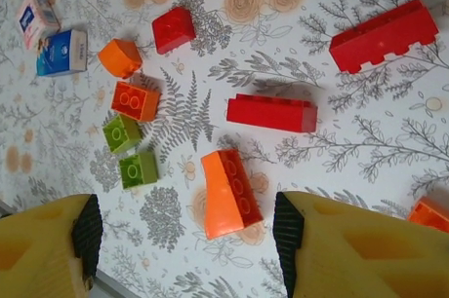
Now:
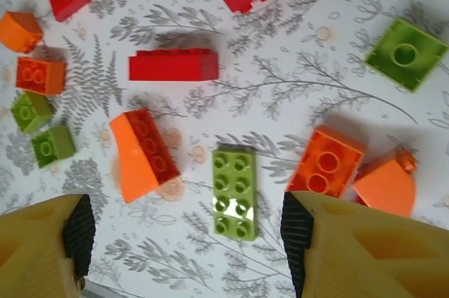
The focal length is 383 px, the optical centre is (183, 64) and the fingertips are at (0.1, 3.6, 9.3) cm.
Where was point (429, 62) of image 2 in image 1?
out of view
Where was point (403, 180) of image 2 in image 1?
out of view
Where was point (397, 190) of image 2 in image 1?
out of view
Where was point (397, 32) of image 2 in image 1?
out of view
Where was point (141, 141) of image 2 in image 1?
[230, 181]
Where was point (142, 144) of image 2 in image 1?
[231, 184]
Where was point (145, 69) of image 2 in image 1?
[244, 112]
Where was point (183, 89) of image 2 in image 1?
[276, 136]
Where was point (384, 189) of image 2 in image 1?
out of view
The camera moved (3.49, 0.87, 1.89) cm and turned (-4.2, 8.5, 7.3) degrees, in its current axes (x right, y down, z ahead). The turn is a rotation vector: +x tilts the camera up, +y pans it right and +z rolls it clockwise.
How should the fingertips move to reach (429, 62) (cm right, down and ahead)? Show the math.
Same point in image 1: out of view, so can't triangulate
Depth: about 20.5 cm
Right of the camera: about 13.4 cm
Down from the camera: about -0.1 cm
From the fingertips = (right, down, depth) - fingertips = (13.4, -0.1, 20.5) - (0.1, 3.6, 9.3) = (13.3, -3.7, 11.2) cm
Would closing now pinch that exact spot? no
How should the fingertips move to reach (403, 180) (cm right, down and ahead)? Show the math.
Same point in image 1: out of view, so can't triangulate
Depth: about 20.5 cm
Right of the camera: about 12.0 cm
Down from the camera: about 6.3 cm
From the fingertips = (right, down, depth) - fingertips = (12.0, 6.3, 20.5) - (0.1, 3.6, 9.3) = (11.9, 2.7, 11.2) cm
Would closing now pinch that exact spot? no
